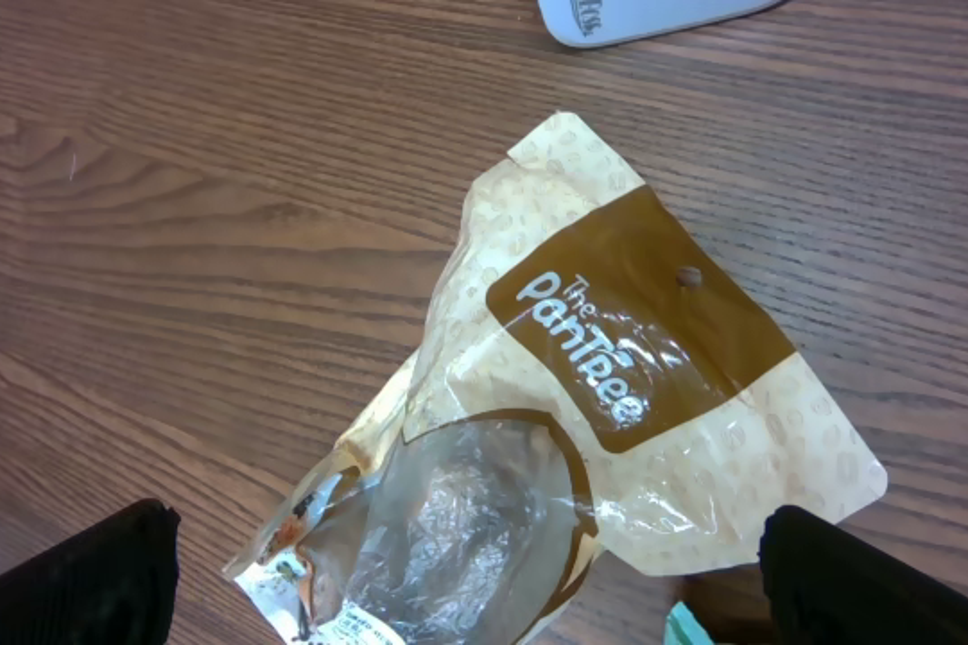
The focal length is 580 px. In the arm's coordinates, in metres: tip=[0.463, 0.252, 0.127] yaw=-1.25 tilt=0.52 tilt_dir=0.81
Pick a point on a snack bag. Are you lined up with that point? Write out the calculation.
Snack bag: at (606, 418)
Spot straight below the gripper: (559, 442)
Error right in the picture: about 0.014 m
Error up in the picture: about 0.008 m
Picture right, in the arm's axes = (cos(yaw), sin(yaw)) = (cos(-1.25), sin(-1.25)) = (0.315, -0.949)
Picture up, in the arm's axes = (-sin(yaw), cos(yaw)) = (0.949, 0.315)
Move = error right * picture right + error up * picture up = 0.014 * (0.315, -0.949) + 0.008 * (0.949, 0.315) = (0.012, -0.011) m
New position = tip + move = (0.463, 0.252) + (0.012, -0.011) = (0.475, 0.241) m
Length of the move = sqrt(0.012^2 + (-0.011)^2) = 0.016 m
Lined up (within 0.02 m)? 0.016 < 0.02, so yes
